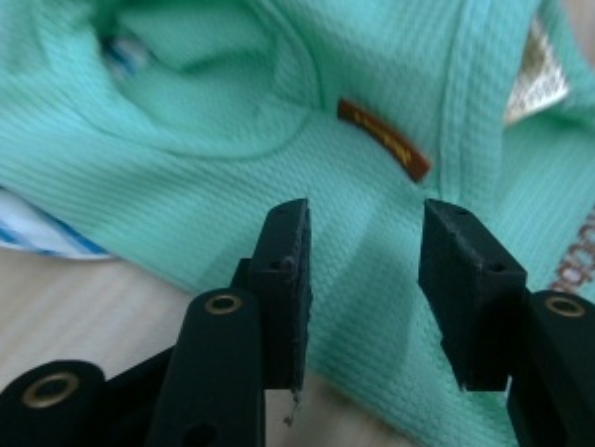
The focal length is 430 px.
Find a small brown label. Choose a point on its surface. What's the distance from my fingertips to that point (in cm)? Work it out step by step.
Where the fingertips would meet: pixel (366, 237), depth ≈ 11.4 cm
Small brown label: pixel (354, 114), depth ≈ 11.6 cm
Ahead = object depth − fingertip depth = 11.6 − 11.4 = 0.2 cm
Right of the fingertips ≈ -0.3 cm
Down from the fingertips ≈ -3.3 cm
Total distance = √(ahead² + right² + down²) = √(0.2² + (-0.3)² + (-3.3)²) = 3.3 cm
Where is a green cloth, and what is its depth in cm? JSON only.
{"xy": [157, 155], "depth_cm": 10.8}
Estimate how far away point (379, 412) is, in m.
0.093
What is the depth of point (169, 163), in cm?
10.8
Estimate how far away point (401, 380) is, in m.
0.093
